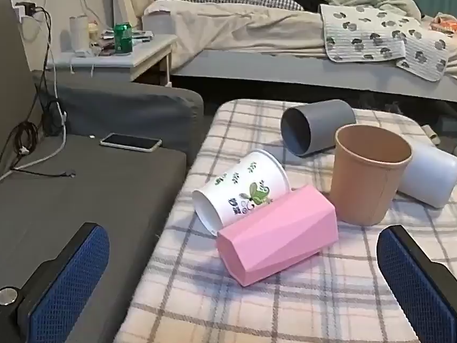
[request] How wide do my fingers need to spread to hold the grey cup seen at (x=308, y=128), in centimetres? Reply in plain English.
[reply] In reality, the grey cup seen at (x=308, y=128) is 7 centimetres wide.
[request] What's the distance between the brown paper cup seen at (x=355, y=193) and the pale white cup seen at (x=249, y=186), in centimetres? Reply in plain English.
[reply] distance from the brown paper cup seen at (x=355, y=193) to the pale white cup seen at (x=249, y=186) is roughly 11 centimetres
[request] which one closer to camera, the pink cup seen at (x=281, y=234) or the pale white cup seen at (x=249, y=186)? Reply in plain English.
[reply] Between the pink cup seen at (x=281, y=234) and the pale white cup seen at (x=249, y=186), the one more in the foreground is the pink cup.
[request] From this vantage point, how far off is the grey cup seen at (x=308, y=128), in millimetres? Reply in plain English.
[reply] Seen from the camera, the grey cup seen at (x=308, y=128) lies at a depth of 473 millimetres.
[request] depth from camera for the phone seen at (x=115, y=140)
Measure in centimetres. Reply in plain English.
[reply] The depth of the phone seen at (x=115, y=140) is 87 centimetres.
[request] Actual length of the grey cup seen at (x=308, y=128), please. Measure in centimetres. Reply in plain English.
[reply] The estimated length of the grey cup seen at (x=308, y=128) is 12 centimetres.
